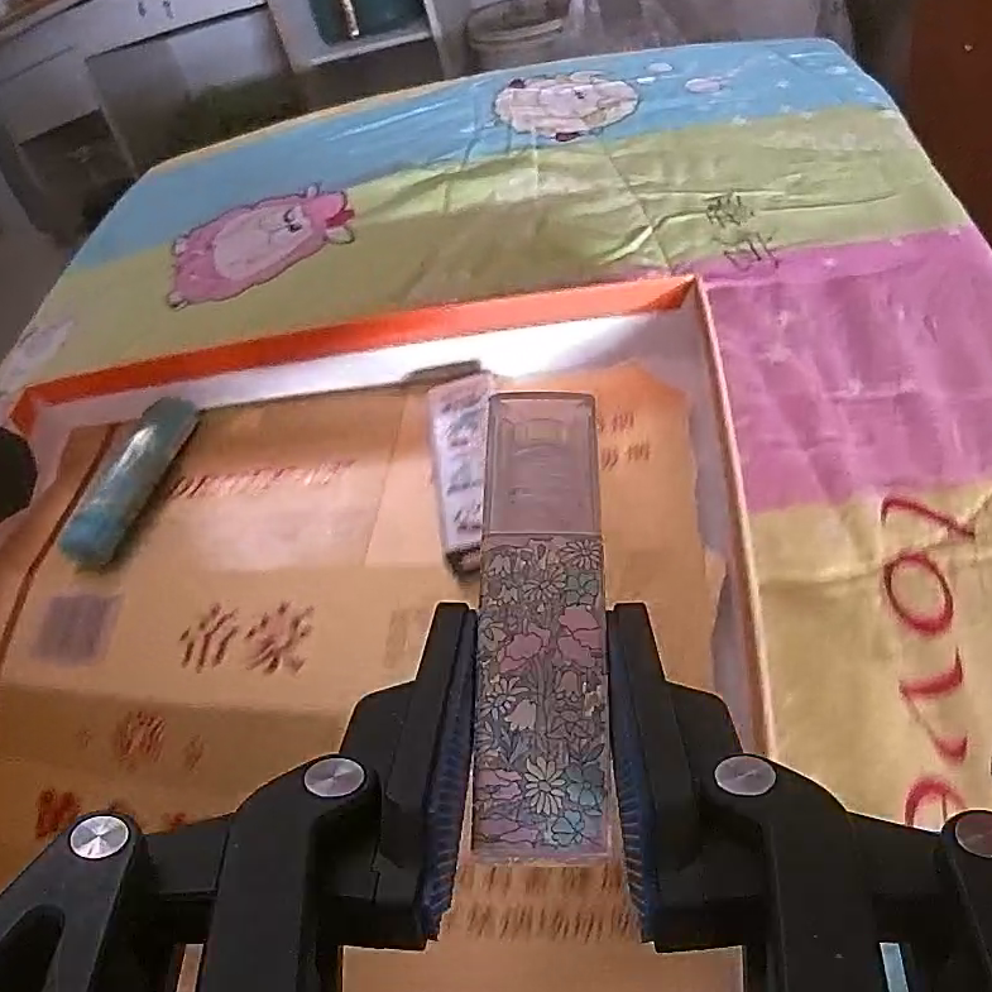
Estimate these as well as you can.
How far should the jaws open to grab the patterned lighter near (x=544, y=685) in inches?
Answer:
about 0.7 in
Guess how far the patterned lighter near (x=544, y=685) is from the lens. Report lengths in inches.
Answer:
about 4.3 in
